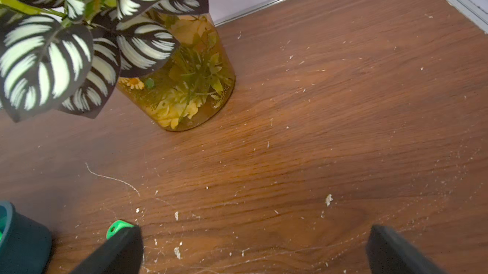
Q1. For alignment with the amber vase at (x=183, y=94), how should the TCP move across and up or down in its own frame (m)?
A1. 0.084 left; 0.048 down

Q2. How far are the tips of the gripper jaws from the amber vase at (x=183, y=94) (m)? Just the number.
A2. 0.248

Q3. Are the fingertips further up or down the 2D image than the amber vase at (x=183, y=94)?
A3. down

